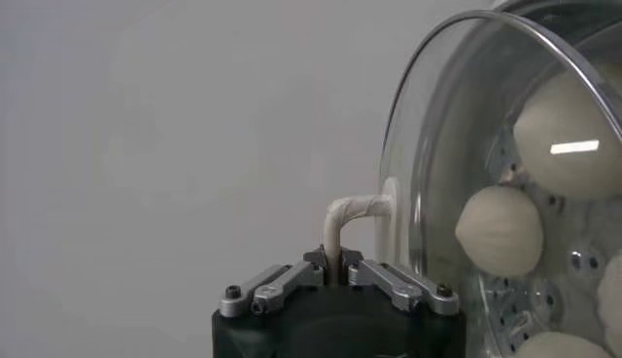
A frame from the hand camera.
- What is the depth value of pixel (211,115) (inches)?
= 21.7
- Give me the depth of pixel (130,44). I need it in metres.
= 0.551
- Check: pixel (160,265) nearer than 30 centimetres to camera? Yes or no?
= No
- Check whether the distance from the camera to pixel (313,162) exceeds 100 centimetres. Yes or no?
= No
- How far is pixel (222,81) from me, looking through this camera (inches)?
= 21.9
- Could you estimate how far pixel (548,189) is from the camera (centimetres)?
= 20.3
